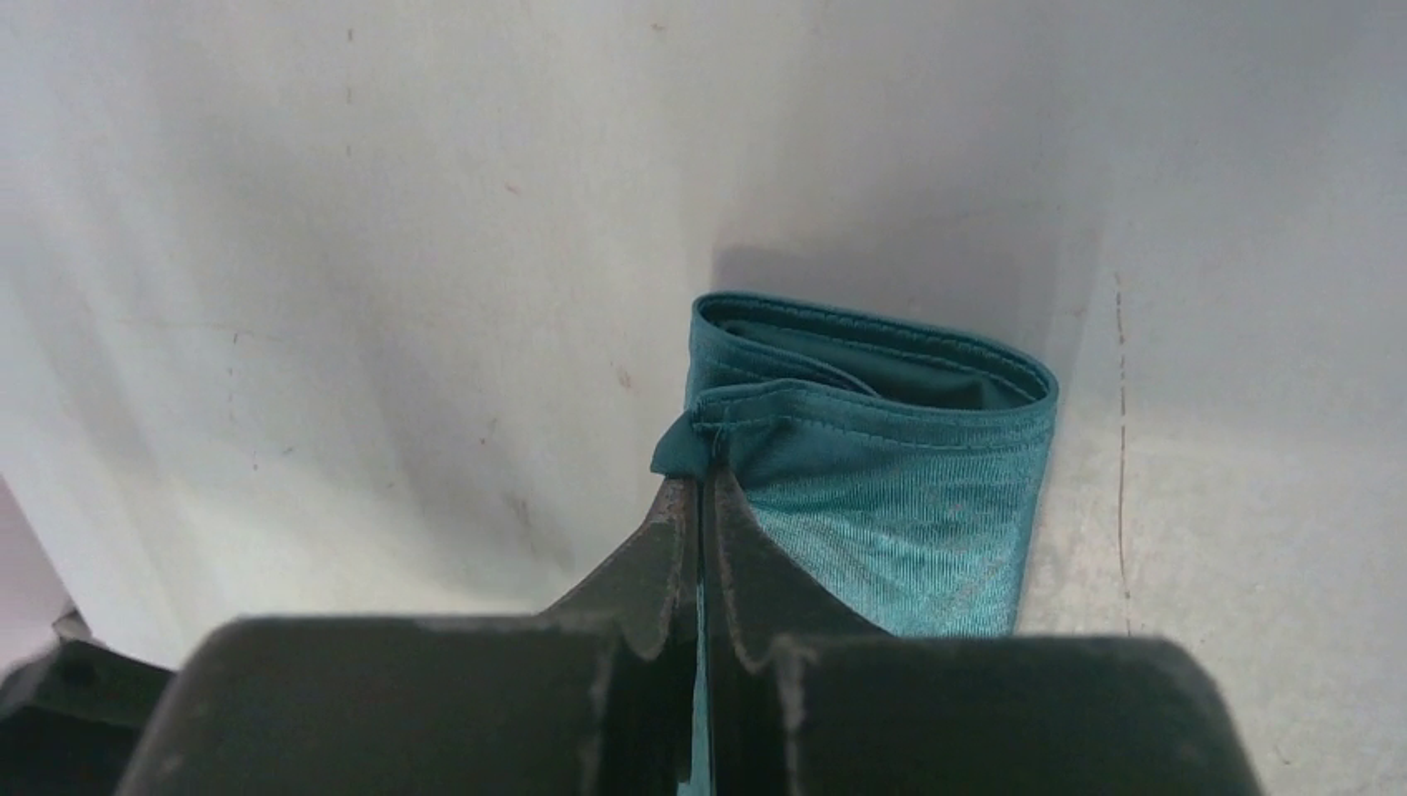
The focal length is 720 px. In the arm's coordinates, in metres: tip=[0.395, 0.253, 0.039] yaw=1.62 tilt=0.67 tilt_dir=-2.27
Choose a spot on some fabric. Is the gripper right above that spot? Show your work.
Fabric: at (876, 418)
Spot straight below the gripper: (756, 428)
Offset right in the picture ~ 0.032 m
Offset up in the picture ~ 0.016 m
Picture right, in the arm's axes = (cos(yaw), sin(yaw)) = (cos(1.62), sin(1.62)) = (-0.049, 0.999)
Picture up, in the arm's axes = (-sin(yaw), cos(yaw)) = (-0.999, -0.049)
Move = offset right * picture right + offset up * picture up = 0.032 * (-0.049, 0.999) + 0.016 * (-0.999, -0.049) = (-0.018, 0.031) m
New position = tip + move = (0.395, 0.253) + (-0.018, 0.031) = (0.377, 0.284) m
Length of the move = sqrt((-0.018)**2 + 0.031**2) = 0.036 m
Lined up (within 0.02 m)? 0.036 >= 0.02, so no
